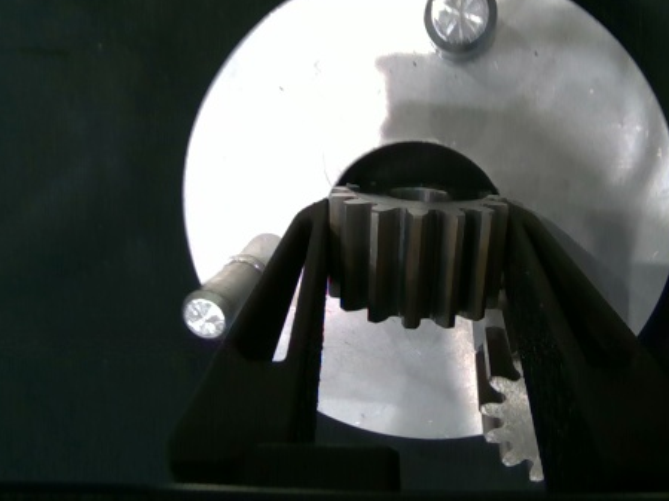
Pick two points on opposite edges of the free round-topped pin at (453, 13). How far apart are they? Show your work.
True span ≈ 1.4 cm
Endpoints: (428, 1), (492, 32)
Span in the image = √((492 - 428)² + (32 - 1)²) = 71 px
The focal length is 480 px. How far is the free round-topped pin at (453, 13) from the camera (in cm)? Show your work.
Depth = focal length · true span / span in the image = 480 · 1.4 / 71 = 9.5 cm
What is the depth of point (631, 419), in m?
0.067
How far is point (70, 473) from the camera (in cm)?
18.7
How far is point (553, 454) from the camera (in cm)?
8.2
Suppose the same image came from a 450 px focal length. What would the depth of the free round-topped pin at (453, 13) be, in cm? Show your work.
Depth = focal length · true span / span in the image = 450 · 1.4 / 71 = 8.9 cm
